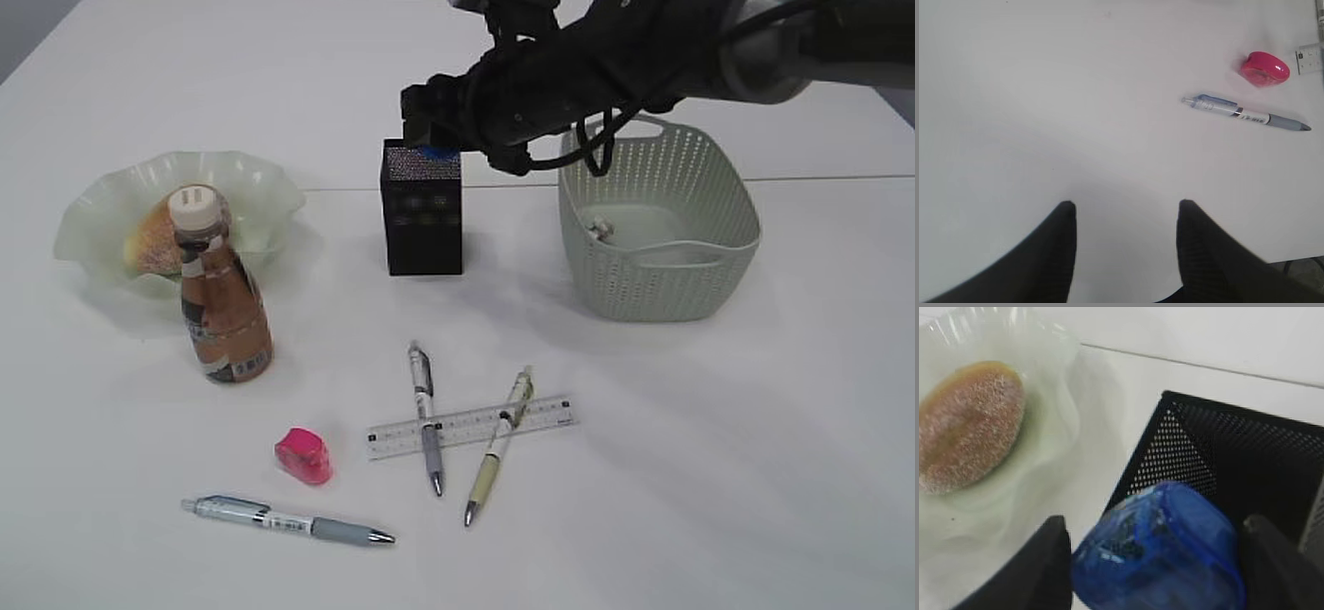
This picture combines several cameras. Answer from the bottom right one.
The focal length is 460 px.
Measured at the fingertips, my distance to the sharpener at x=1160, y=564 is 1.8 cm.
